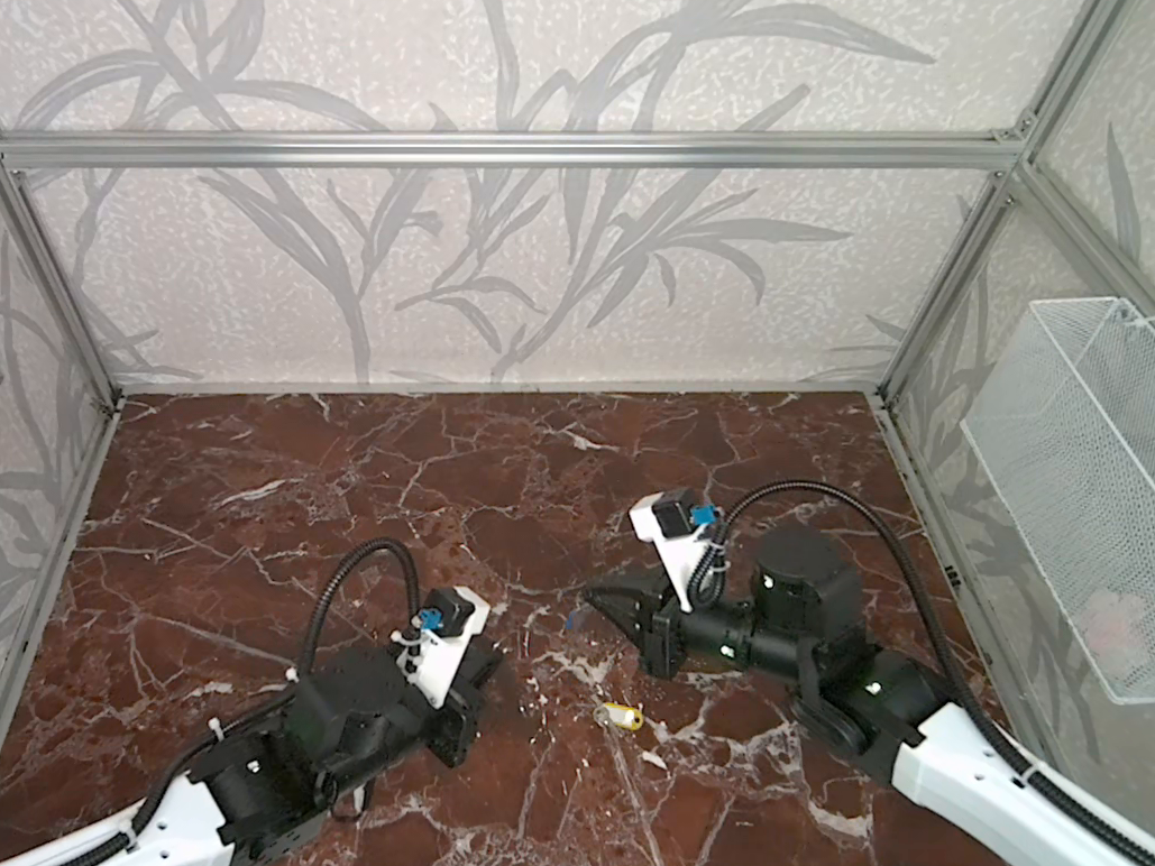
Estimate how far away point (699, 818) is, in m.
0.853
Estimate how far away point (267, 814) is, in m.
0.558
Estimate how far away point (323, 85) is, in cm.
92.7
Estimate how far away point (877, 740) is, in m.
0.550
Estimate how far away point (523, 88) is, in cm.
93.5
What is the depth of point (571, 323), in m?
1.199
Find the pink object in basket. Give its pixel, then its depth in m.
(1110, 618), 0.758 m
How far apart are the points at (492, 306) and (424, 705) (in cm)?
66.3
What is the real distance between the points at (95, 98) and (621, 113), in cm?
59.8
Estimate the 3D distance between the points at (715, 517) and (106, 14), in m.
0.797
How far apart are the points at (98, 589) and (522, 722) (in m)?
0.542
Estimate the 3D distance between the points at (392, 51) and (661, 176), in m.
0.361
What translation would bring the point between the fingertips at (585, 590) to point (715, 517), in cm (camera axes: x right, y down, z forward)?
8.5, -7.3, -10.6
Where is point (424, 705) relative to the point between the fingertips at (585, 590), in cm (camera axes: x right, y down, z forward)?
-14.1, 7.9, -8.2
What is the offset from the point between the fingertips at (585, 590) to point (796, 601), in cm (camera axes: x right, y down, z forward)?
12.6, -1.7, -16.0
